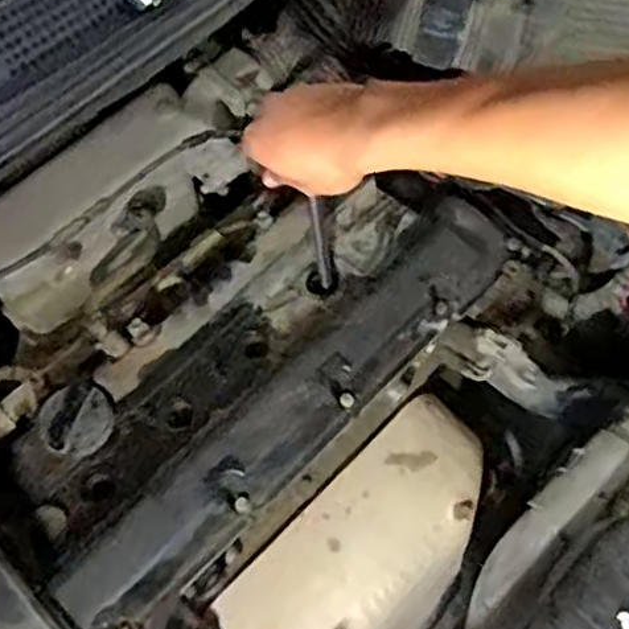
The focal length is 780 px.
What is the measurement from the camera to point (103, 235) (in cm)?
74.9

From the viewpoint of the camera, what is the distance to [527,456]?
38.68 inches

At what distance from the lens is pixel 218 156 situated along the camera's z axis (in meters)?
0.752

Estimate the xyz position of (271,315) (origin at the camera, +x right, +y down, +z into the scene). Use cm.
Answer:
(-4.1, 0.0, 74.7)

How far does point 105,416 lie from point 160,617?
0.168 m

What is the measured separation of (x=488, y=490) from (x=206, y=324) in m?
0.468

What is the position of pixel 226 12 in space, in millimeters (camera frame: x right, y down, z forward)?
(-73, -251, 634)

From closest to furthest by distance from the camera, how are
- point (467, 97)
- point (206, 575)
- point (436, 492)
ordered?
point (467, 97) → point (206, 575) → point (436, 492)

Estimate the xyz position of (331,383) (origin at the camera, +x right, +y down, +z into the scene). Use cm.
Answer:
(1.4, 6.0, 69.3)

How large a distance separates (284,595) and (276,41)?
1.759ft

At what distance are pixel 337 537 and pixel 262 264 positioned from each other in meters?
0.260

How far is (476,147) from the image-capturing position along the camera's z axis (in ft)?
1.472

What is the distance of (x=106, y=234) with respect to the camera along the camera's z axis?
0.750m

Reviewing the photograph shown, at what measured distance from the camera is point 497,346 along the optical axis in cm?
72.0

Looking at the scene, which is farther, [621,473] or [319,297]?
[319,297]

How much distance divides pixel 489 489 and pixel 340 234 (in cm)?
42.4

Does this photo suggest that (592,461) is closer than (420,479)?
Yes

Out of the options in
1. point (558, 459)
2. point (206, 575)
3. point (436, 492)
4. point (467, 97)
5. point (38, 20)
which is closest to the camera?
point (467, 97)

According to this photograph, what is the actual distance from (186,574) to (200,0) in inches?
18.61

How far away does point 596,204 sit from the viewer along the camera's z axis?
1.391ft

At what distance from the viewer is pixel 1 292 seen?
742 mm

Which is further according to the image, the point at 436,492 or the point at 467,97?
the point at 436,492

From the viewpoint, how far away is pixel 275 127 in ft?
1.792
